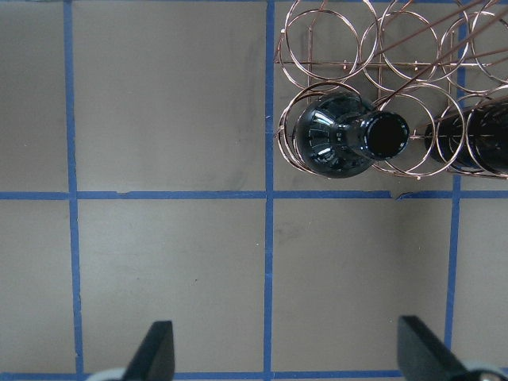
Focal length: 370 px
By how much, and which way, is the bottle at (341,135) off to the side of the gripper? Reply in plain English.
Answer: Around 1.9 inches right.
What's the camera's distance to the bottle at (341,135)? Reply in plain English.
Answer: The bottle at (341,135) sits about 10.3 inches away.
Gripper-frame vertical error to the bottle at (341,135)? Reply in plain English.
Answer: Target offset 3.5 inches up.
